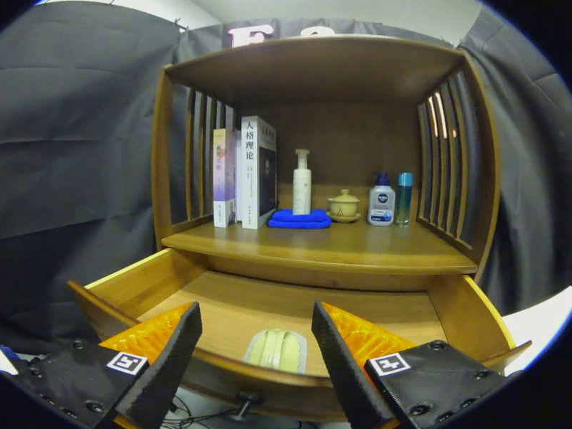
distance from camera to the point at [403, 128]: 54 centimetres.
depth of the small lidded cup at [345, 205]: 53 centimetres.
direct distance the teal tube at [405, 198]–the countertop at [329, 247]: 27 centimetres.
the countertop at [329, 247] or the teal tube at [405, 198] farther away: The teal tube.
